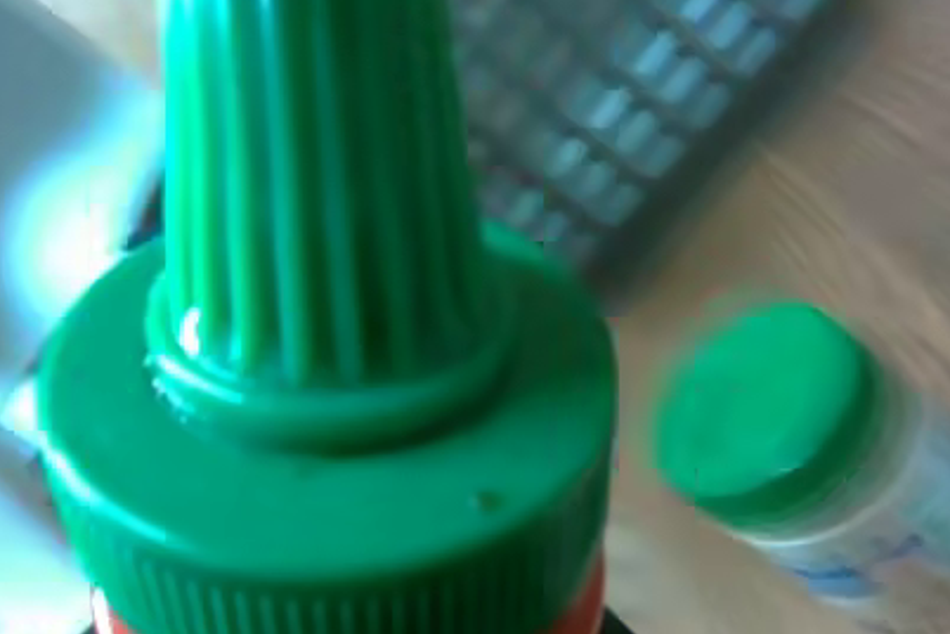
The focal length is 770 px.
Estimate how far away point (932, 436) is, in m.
0.199
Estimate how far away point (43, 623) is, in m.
0.362
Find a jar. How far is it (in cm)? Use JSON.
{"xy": [809, 450], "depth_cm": 18.7}
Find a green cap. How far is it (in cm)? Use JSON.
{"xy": [773, 408], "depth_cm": 19.6}
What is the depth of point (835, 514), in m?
0.195
